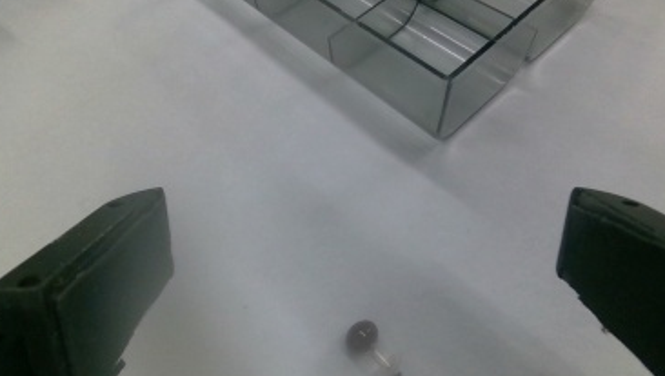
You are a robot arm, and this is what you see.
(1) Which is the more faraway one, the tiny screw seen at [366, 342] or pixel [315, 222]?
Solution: pixel [315, 222]
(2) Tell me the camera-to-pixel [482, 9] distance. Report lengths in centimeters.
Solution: 18.2 cm
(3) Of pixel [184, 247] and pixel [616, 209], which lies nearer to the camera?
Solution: pixel [616, 209]
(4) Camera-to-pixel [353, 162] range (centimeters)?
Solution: 16.6 cm
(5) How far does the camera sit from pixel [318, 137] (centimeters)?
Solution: 17.5 cm
